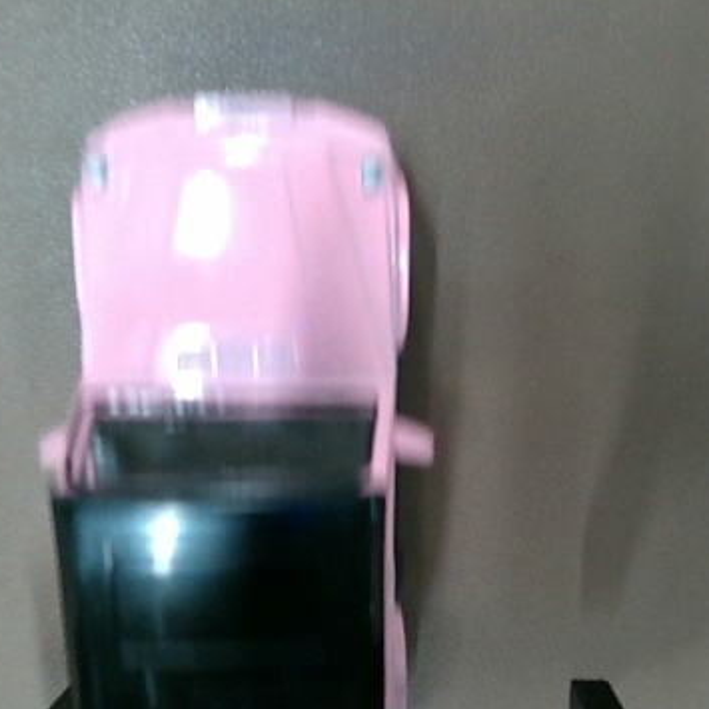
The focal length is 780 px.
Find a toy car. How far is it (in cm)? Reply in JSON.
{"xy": [222, 458], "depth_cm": 11.2}
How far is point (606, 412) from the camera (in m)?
0.15
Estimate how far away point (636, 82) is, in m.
0.14
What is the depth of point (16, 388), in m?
0.15
